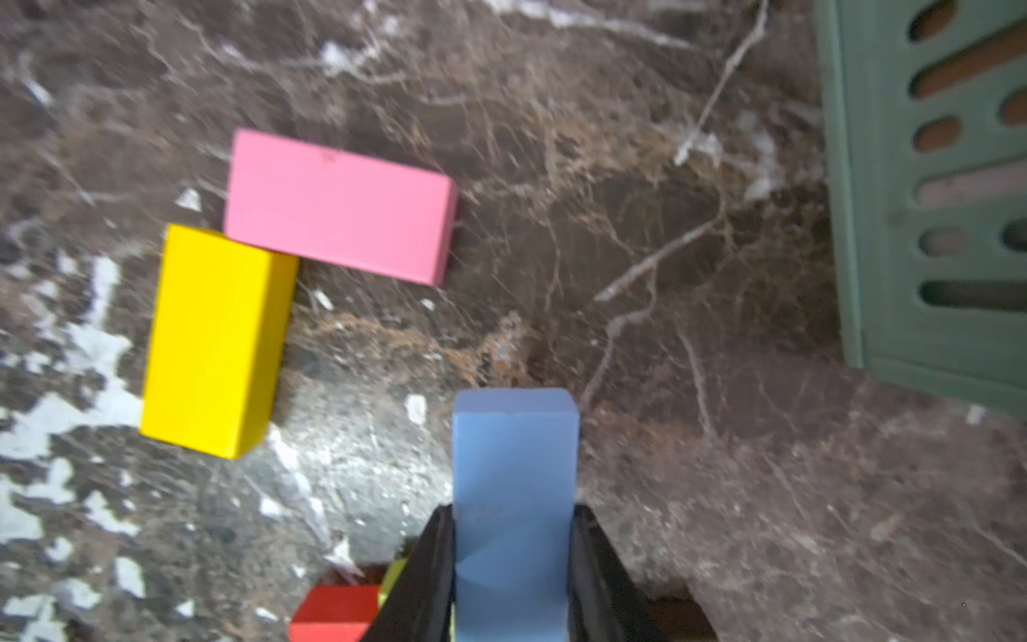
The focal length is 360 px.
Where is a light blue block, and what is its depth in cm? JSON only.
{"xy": [515, 429], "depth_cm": 7.9}
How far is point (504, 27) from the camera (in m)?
0.109
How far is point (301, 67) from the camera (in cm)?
11.1
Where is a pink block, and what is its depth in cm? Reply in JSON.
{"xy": [361, 212], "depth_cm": 10.0}
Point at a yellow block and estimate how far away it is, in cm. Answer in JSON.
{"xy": [226, 282], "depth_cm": 10.2}
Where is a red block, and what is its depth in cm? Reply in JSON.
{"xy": [337, 611], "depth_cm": 11.8}
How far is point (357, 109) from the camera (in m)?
0.112
